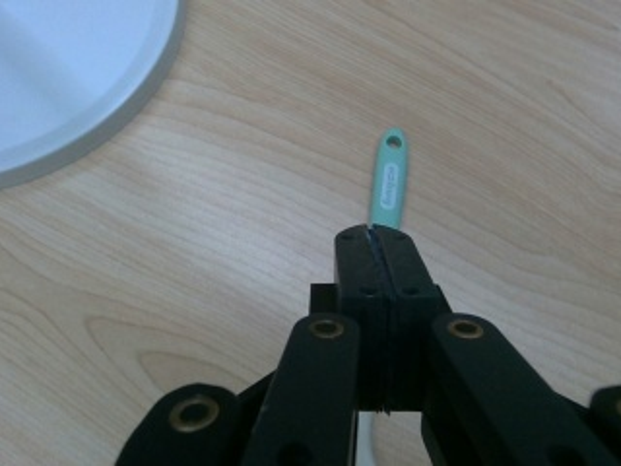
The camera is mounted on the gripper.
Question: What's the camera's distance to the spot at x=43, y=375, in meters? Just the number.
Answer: 0.180

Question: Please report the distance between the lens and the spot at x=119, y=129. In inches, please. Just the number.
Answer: 8.4

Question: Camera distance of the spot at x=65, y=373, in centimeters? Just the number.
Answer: 18.0

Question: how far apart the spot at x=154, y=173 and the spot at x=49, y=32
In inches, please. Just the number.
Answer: 3.7

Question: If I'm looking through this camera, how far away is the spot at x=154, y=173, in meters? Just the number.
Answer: 0.208

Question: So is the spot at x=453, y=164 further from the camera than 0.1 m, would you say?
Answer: Yep.

